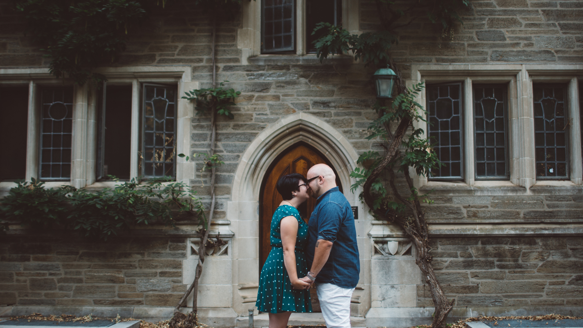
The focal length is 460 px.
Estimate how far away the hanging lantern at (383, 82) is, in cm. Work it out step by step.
Edge pixels: (385, 67), (385, 97)
Physical span ~ 38.6 cm
Apparent span = 97 - 67 = 30 px
Distance = focal length * physical span / apparent span = 460 * 38.6 / 30 = 591.9 cm
